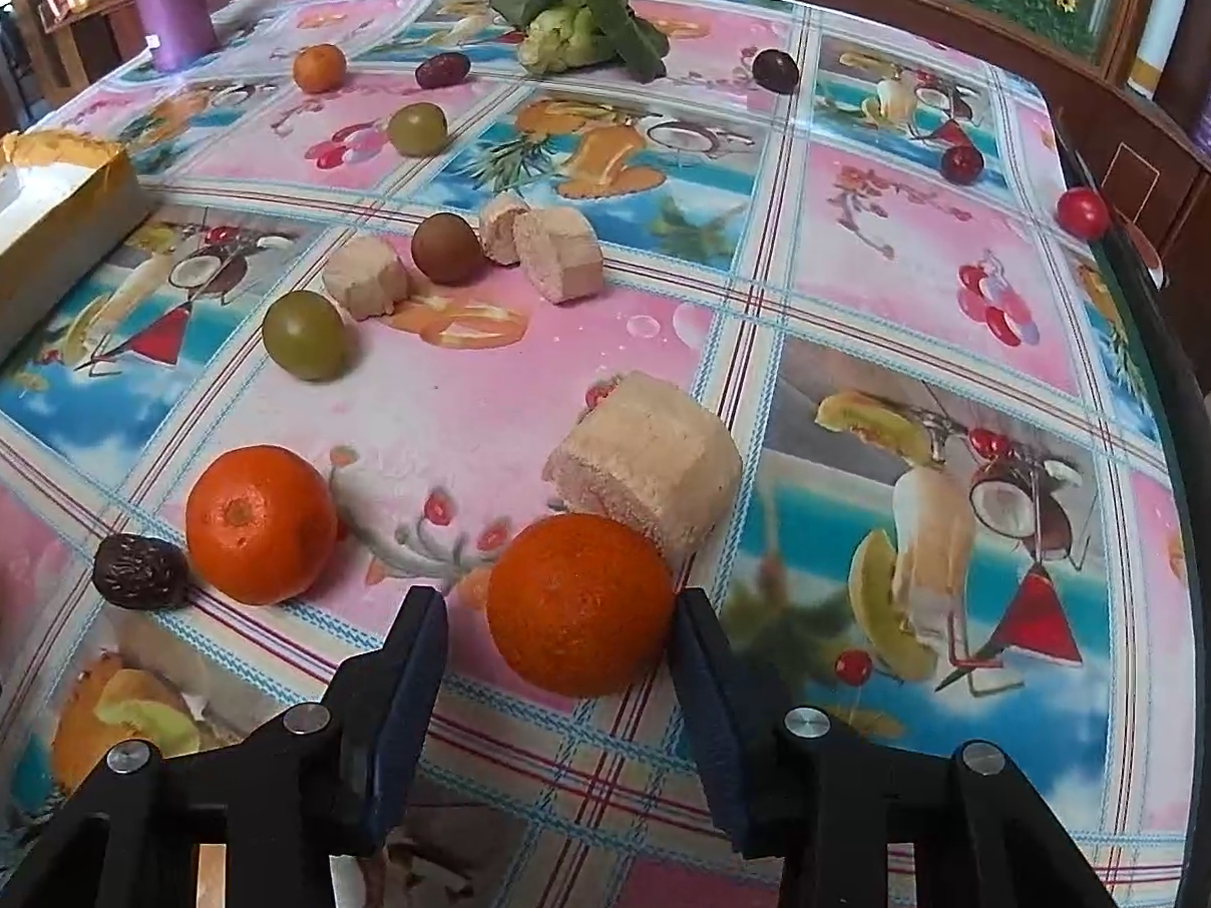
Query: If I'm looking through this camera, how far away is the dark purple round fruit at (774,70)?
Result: 0.282 m
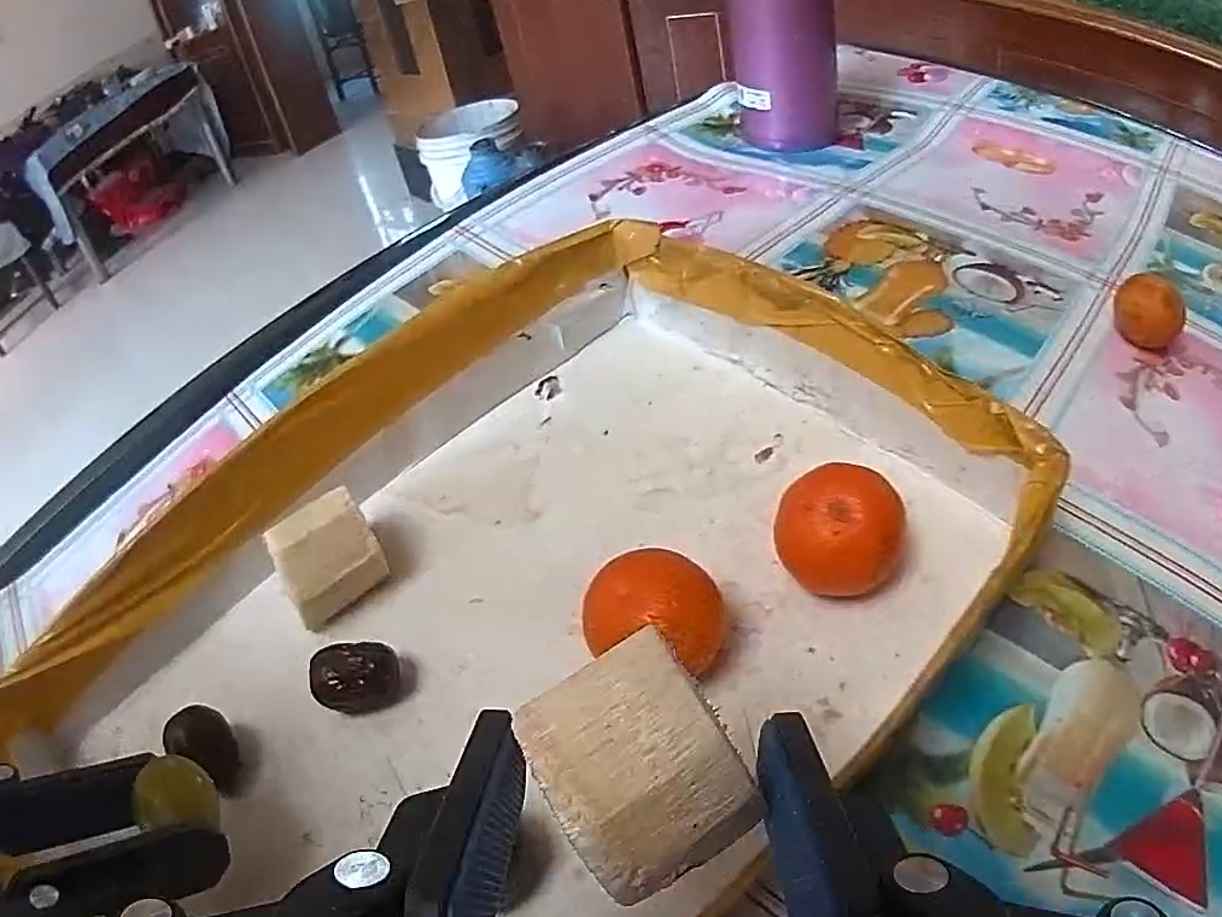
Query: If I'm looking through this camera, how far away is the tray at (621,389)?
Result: 0.261 m
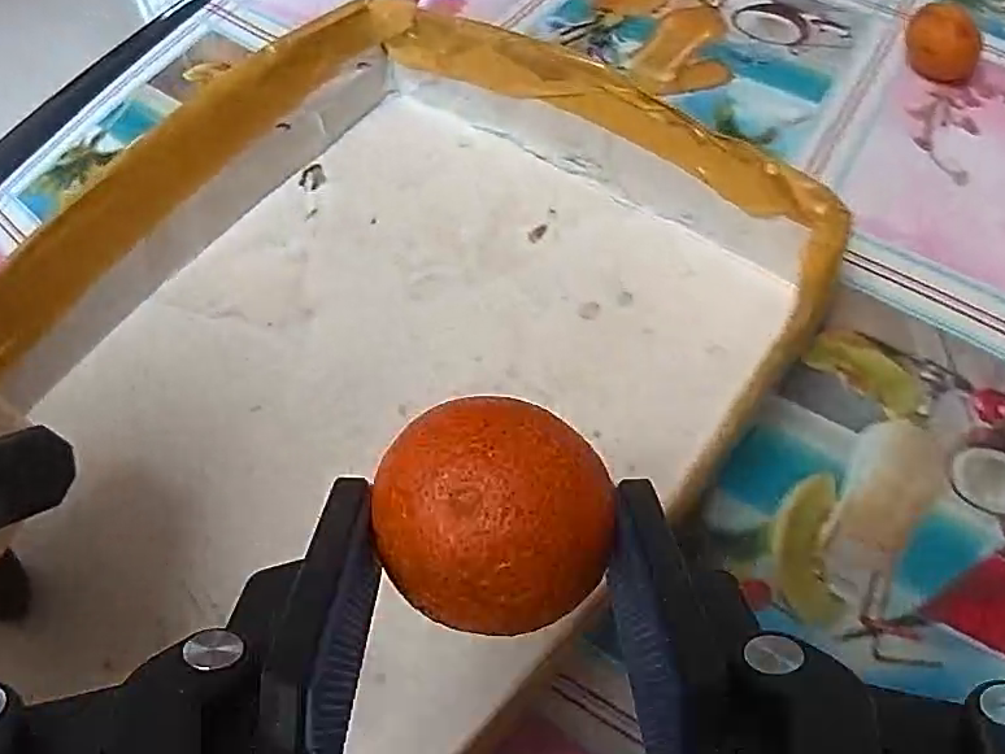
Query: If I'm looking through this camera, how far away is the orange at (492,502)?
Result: 0.101 m
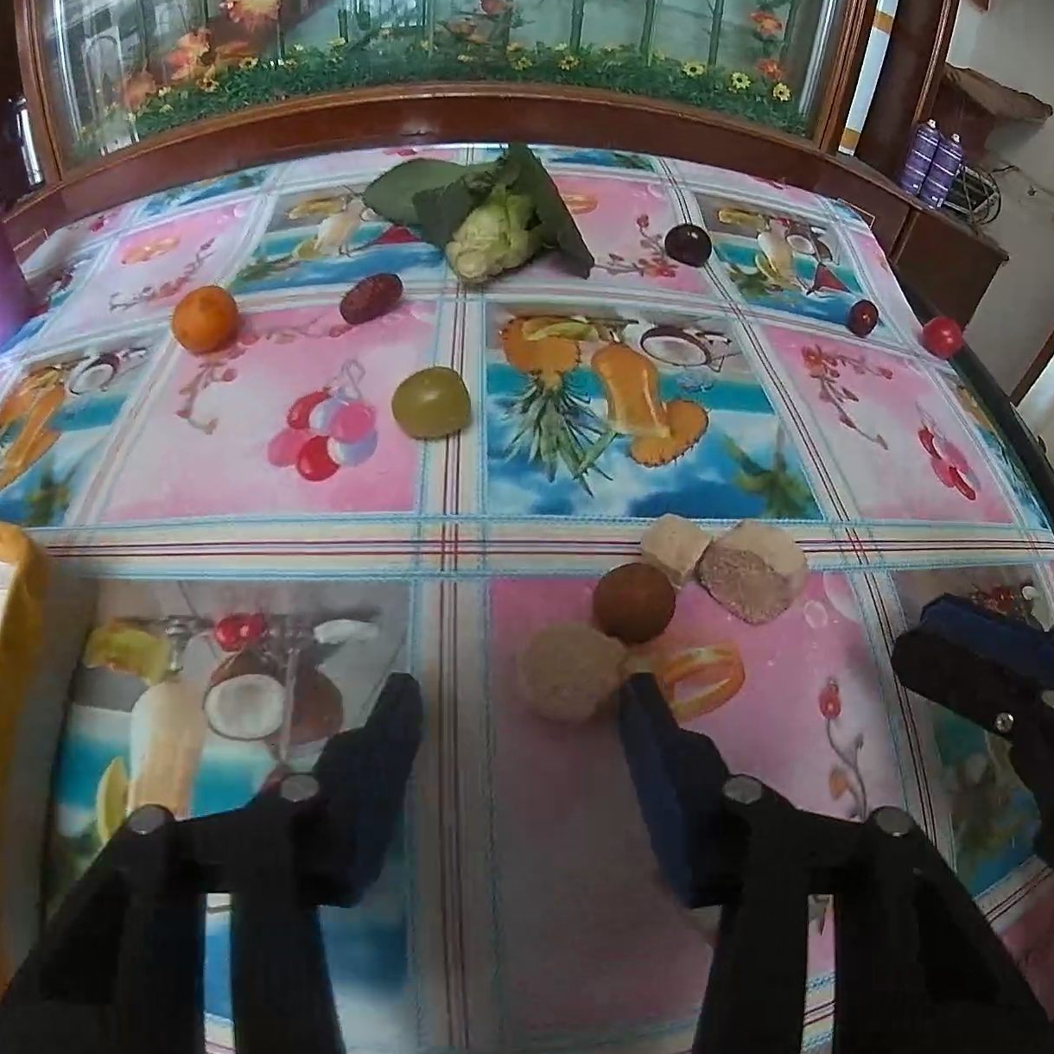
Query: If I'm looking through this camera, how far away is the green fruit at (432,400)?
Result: 0.164 m
